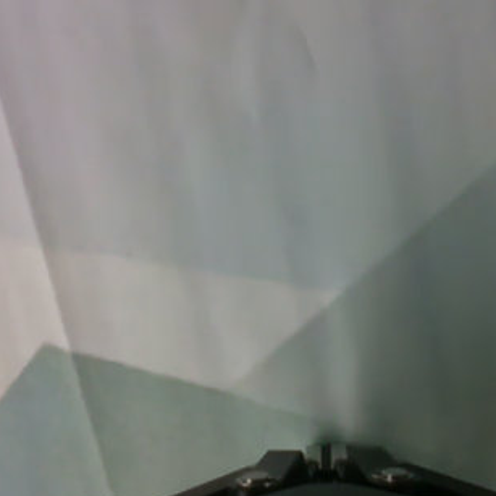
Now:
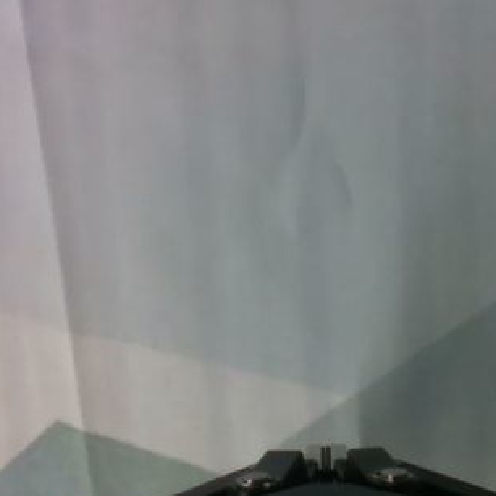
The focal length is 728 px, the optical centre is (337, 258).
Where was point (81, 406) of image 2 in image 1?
[65, 325]
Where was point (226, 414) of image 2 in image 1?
[211, 323]
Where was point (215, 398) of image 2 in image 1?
[197, 306]
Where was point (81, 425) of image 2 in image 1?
[68, 346]
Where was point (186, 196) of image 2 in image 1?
[138, 86]
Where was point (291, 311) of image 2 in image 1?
[264, 202]
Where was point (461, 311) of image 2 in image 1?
[453, 181]
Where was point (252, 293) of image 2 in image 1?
[221, 186]
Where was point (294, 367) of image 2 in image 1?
[275, 265]
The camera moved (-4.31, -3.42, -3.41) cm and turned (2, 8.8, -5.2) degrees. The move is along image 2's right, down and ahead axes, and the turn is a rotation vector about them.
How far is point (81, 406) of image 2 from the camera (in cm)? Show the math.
Same point in image 1: (65, 325)
Lens distortion: small
Corrected for the turn = (65, 325) rotated by (-2, -8.8, 5.2) degrees = (-79, 324)
Shift in x = -79 - 81 = -160 px
Pixels from centre = -79 - 337 = -416 px
Depth = (focal length * move right - pixels from centre * move ahead) / shift = (728 * (-4.31) - (-416) * (-3.41)) / (-160) = (-3137.68 - 1418.56) / (-160) = -4556.24 / (-160) = 28.5 cm
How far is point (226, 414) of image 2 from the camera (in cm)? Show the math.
Same point in image 1: (211, 323)
Lens distortion: small
Corrected for the turn = (211, 323) rotated by (-2, -8.8, 5.2) degrees = (84, 334)
Shift in x = 84 - 226 = -142 px
Pixels from centre = 84 - 337 = -253 px
Depth = (focal length * move right - pixels from centre * move ahead) / shift = (728 * (-4.31) - (-253) * (-3.41)) / (-142) = (-3137.68 - 862.73) / (-142) = -4000.41 / (-142) = 28.2 cm
